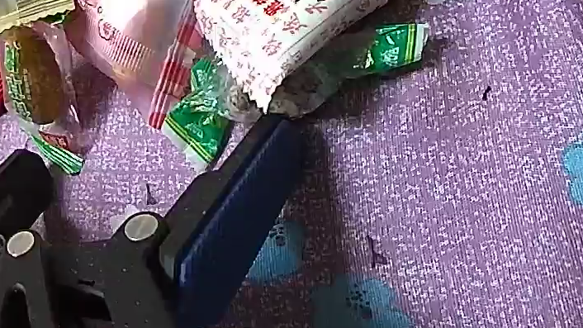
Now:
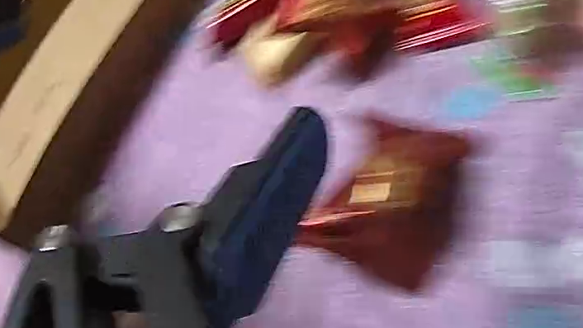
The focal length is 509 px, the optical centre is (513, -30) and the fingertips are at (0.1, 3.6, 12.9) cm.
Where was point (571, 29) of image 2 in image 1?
[89, 62]
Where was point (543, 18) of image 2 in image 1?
[29, 64]
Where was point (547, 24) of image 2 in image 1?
[42, 68]
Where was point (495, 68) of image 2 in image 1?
[35, 136]
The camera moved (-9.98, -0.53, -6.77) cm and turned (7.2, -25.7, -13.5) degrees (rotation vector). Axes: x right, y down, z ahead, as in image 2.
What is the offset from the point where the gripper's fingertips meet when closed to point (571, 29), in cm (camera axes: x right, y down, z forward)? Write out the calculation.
Match in image 1: (89, 62)
Lens distortion: too large to triangulate
Depth ≈ 21.1 cm
Right of the camera = (x - centre x) × depth / focal length = (571 - 513) × 21.1 / 509 = 2.4 cm
Down from the camera = (y - centre y) × depth / focal length = (29 - (-30)) × 21.1 / 509 = 2.4 cm
Offset = (right, down, depth) - fingertips = (2.4, 2.4, 21.1) - (0.1, 3.6, 12.9) = (2.3, -1.2, 8.2) cm
Would closing now pinch that exact spot? no
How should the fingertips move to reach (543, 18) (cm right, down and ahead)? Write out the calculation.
Match in image 1: (29, 64)
Lens distortion: too large to triangulate
Depth ≈ 20.8 cm
Right of the camera = (x - centre x) × depth / focal length = (543 - 513) × 20.8 / 509 = 1.2 cm
Down from the camera = (y - centre y) × depth / focal length = (18 - (-30)) × 20.8 / 509 = 2.0 cm
Offset = (right, down, depth) - fingertips = (1.2, 2.0, 20.8) - (0.1, 3.6, 12.9) = (1.1, -1.6, 7.9) cm
Would closing now pinch that exact spot? no
